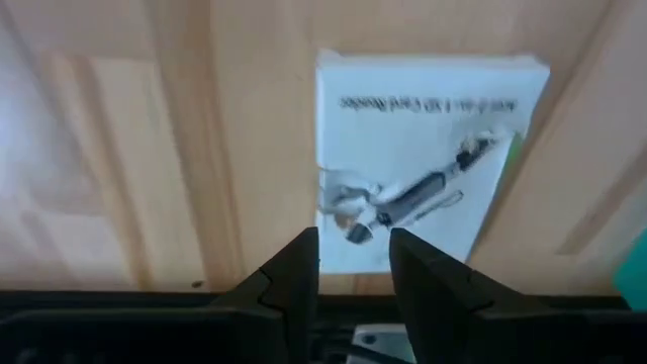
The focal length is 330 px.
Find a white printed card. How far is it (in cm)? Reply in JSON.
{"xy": [420, 163], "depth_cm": 14.0}
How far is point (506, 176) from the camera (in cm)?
16.6
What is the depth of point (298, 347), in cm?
6.9
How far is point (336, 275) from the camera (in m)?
0.208
